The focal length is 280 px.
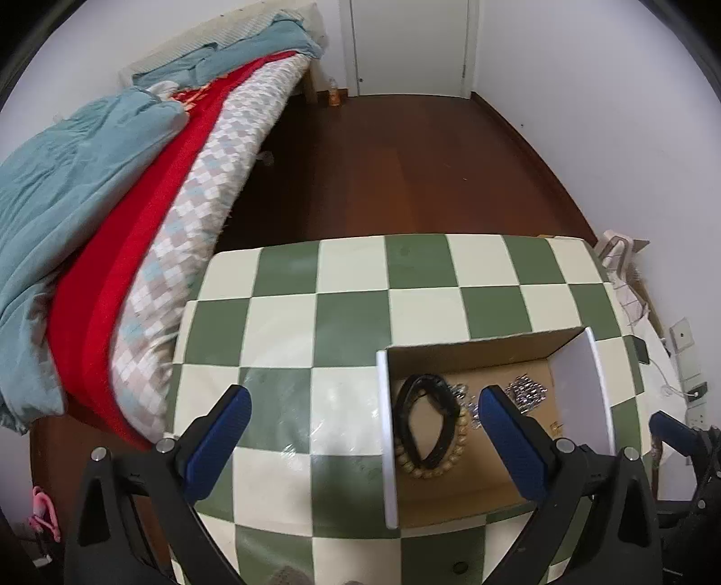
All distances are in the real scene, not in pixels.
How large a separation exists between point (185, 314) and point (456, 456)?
32.7 centimetres

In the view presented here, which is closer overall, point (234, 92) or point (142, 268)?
point (142, 268)

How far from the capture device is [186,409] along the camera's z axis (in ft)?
0.754

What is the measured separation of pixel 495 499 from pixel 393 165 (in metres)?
1.228

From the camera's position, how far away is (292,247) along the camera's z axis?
320mm

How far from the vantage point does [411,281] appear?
287 millimetres

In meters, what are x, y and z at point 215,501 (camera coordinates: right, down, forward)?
(-0.140, 0.186, 0.185)

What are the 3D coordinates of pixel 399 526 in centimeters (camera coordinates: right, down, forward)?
(2.2, 13.1, 12.5)

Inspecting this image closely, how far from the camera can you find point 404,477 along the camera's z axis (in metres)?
0.196

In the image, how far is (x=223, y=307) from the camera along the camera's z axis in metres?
0.285

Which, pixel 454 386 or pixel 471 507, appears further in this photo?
pixel 454 386

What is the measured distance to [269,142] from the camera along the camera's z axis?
1304mm

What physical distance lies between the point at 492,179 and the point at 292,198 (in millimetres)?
872

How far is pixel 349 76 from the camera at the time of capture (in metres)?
1.448

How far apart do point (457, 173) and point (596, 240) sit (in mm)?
669

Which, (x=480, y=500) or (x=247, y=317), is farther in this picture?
(x=247, y=317)

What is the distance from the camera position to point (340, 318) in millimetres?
272

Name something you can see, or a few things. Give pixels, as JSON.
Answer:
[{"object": "bed", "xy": [112, 190]}]
